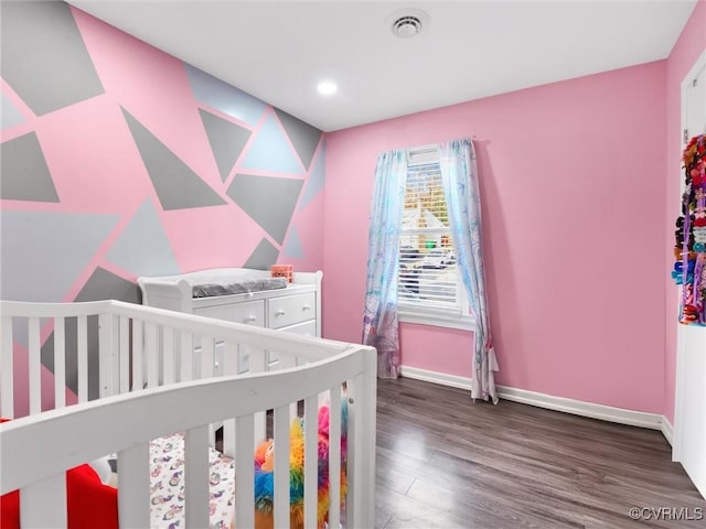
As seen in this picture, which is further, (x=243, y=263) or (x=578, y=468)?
(x=243, y=263)

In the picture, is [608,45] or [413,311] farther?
[413,311]

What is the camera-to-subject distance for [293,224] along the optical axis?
304 cm

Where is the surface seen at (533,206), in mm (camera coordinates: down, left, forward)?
(-412, -1283, 2451)

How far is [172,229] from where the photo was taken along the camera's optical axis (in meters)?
2.11

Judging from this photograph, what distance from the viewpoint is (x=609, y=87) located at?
2.21 meters

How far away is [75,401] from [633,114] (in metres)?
3.55

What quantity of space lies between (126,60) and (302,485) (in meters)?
2.26

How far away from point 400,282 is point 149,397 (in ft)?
8.70

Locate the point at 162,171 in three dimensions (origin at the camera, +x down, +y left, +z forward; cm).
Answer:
(-56, 113, 205)

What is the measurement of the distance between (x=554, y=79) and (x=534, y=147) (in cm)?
44

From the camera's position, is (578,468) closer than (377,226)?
Yes

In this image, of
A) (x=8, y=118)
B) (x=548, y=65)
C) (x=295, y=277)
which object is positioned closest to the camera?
(x=8, y=118)

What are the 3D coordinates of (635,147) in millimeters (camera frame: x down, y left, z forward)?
(-729, -1755, 2137)

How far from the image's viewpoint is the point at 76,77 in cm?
169

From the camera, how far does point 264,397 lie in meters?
0.62

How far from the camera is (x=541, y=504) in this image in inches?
57.5

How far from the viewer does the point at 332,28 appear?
1.82m

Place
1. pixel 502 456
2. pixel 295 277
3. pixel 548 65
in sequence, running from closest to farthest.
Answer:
pixel 502 456 → pixel 548 65 → pixel 295 277

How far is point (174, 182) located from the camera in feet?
6.94

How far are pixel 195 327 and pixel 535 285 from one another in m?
2.23

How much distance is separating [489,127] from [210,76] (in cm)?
202

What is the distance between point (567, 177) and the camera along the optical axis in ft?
7.66
